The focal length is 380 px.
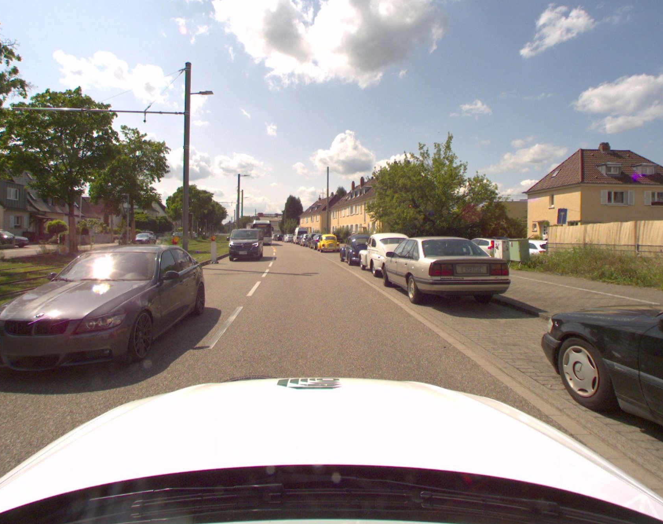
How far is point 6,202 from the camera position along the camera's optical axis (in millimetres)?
35743

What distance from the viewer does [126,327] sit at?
14.8 ft

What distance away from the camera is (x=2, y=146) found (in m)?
20.3

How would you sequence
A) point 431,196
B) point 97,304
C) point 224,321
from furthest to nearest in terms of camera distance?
1. point 431,196
2. point 224,321
3. point 97,304

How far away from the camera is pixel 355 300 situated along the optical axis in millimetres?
8764

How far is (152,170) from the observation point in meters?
33.3

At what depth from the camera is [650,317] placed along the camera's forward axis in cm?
277

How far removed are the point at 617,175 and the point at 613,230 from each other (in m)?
28.2

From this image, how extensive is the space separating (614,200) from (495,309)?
37.8 meters

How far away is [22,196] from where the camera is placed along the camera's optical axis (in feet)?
126

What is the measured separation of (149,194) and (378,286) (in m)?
34.8

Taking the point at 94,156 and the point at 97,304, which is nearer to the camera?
the point at 97,304

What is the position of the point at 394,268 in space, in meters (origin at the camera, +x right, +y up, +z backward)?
(1.56, -0.15, -9.93)

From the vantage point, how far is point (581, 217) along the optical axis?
37.0 m

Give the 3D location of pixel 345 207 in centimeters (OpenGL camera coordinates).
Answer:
(207, 918, -6419)

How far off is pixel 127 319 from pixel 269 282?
25.3 ft

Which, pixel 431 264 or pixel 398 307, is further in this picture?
pixel 398 307

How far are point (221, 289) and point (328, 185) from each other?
141 ft

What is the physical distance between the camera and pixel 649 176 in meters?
38.0

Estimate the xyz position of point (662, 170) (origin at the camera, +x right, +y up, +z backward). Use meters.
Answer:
(31.81, 8.85, -38.94)

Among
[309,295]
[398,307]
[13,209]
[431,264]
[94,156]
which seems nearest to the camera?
[431,264]

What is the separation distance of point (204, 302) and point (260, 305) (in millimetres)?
1250

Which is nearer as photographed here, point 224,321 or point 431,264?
point 224,321
